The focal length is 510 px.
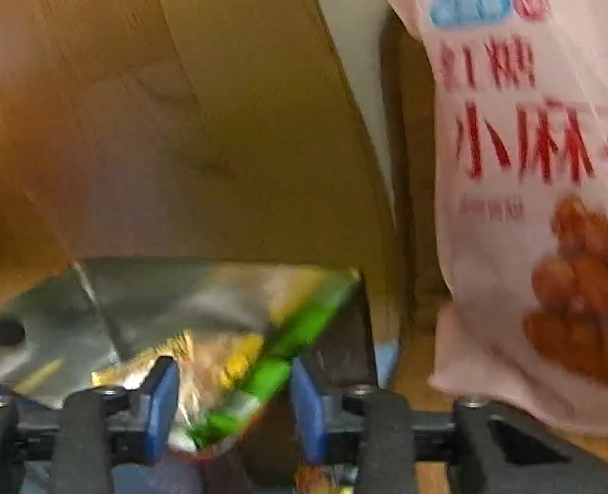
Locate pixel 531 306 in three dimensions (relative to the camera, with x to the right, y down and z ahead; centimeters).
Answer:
(11.4, 2.9, 23.7)

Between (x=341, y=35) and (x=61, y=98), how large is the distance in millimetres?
230

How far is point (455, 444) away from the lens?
0.086 metres

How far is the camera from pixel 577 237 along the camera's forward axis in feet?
0.687

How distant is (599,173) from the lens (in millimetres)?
197

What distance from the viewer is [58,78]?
0.360 meters

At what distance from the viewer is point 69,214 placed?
0.430m

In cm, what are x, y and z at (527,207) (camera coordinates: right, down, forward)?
(10.4, -1.8, 22.2)

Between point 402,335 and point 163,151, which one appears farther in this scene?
point 163,151

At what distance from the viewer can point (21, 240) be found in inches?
18.32

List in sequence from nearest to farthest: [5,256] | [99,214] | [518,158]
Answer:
[518,158] < [99,214] < [5,256]

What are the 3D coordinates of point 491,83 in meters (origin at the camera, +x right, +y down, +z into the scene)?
(0.088, -0.074, 0.218)

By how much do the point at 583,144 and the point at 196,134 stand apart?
0.255m

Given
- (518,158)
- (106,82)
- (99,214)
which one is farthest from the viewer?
(99,214)

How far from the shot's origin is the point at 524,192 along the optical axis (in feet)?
0.726

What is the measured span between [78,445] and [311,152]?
11.34 inches

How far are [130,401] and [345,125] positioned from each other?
0.261 meters

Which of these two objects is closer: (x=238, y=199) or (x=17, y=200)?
(x=238, y=199)

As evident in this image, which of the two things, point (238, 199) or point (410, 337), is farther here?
point (238, 199)

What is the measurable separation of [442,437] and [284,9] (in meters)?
0.265

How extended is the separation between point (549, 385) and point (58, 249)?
430 mm

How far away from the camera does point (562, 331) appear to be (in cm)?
22.7

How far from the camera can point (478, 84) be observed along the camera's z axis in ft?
0.730
